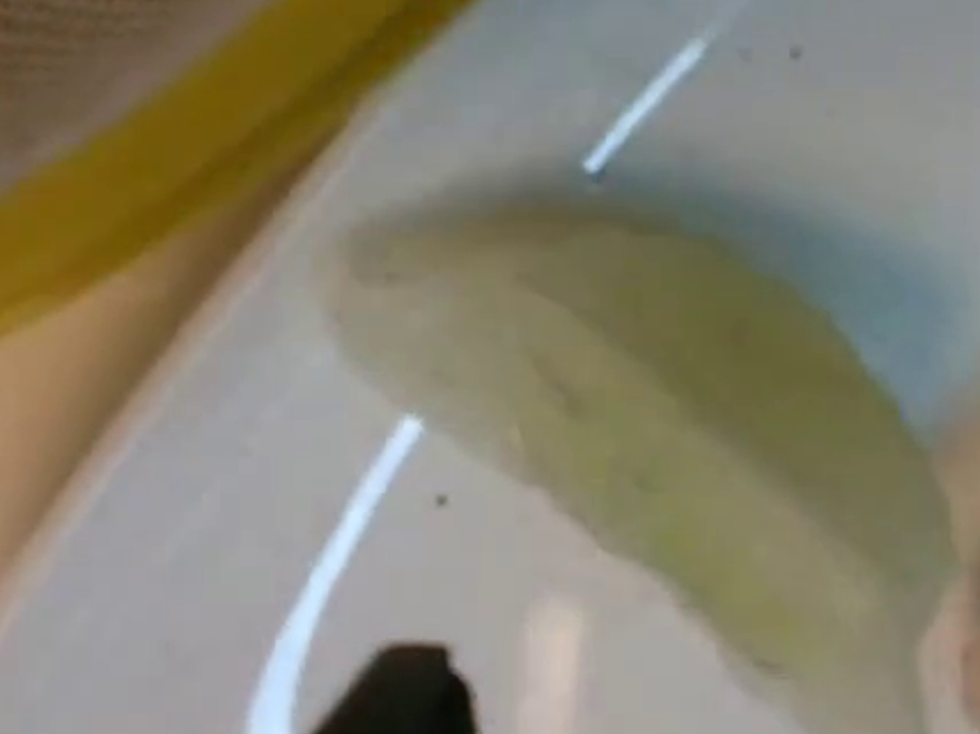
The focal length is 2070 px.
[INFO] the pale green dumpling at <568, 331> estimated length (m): 0.057
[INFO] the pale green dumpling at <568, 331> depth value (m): 0.173
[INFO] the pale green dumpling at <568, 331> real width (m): 0.029
